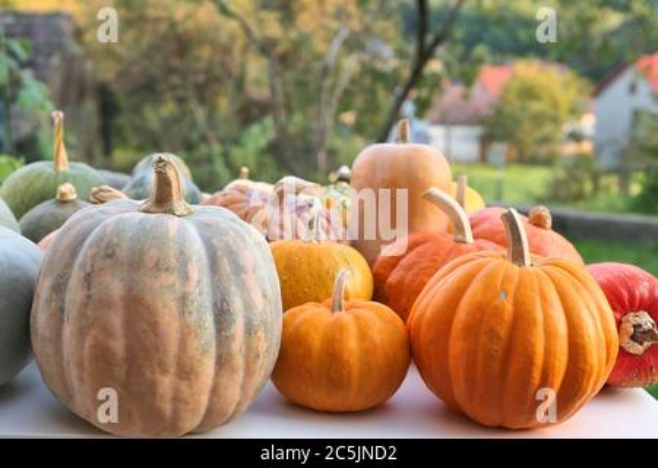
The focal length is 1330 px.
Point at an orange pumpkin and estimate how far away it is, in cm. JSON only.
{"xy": [513, 335], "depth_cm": 127.8}
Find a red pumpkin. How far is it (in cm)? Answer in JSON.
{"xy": [532, 228], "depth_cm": 154.8}
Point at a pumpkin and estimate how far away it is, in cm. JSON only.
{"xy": [157, 313], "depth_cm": 123.1}
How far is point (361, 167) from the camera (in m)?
1.692
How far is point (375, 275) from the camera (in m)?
1.552
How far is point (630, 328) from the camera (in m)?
1.384
